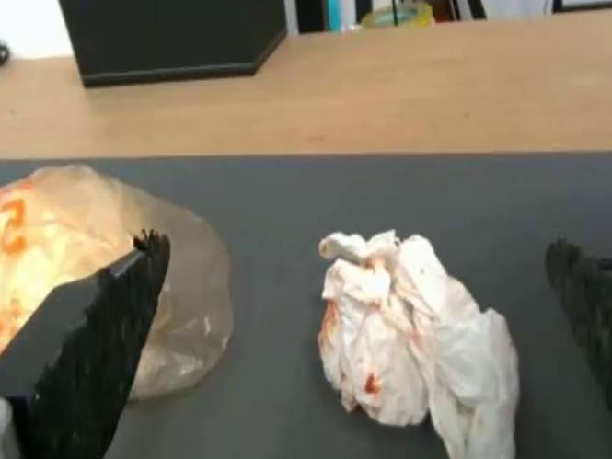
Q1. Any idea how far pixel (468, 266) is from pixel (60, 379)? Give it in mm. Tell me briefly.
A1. 167 mm or so.

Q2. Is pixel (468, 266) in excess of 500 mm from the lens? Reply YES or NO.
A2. NO.

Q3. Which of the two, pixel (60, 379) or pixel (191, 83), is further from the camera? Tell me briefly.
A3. Looks like pixel (191, 83).

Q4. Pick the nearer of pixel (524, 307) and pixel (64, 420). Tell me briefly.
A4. Pixel (64, 420), I think.

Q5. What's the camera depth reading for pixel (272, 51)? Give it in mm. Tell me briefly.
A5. Around 498 mm.

